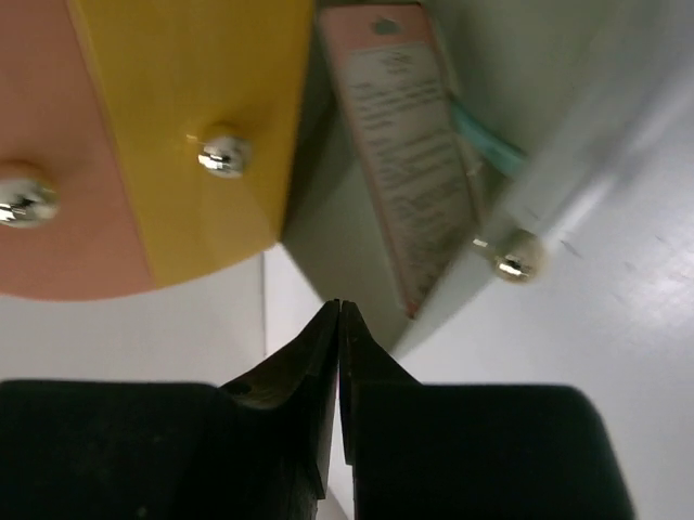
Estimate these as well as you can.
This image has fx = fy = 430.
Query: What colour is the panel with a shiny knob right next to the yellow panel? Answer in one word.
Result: Pink
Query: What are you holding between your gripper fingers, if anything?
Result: Nothing
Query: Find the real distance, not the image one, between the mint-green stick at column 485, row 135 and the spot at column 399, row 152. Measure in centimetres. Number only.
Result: 4.7
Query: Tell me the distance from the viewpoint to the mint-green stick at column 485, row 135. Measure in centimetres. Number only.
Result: 20.2
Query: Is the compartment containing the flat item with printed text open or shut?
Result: Open
